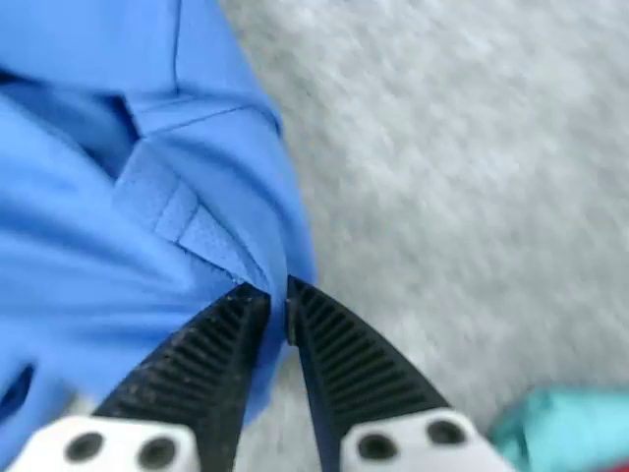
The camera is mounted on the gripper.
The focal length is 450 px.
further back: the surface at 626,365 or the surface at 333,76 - The surface at 626,365
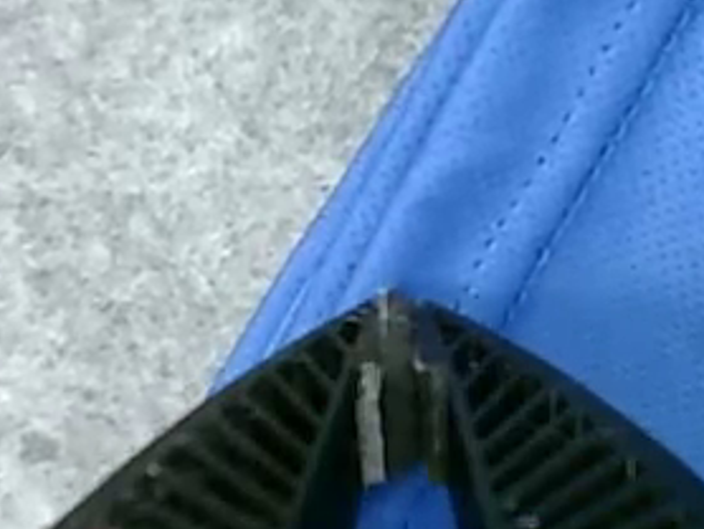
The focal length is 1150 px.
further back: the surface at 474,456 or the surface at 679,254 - The surface at 679,254
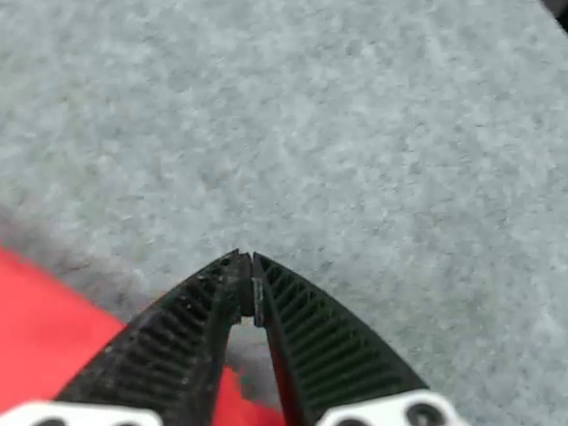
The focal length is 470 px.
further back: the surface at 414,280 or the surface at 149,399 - The surface at 414,280
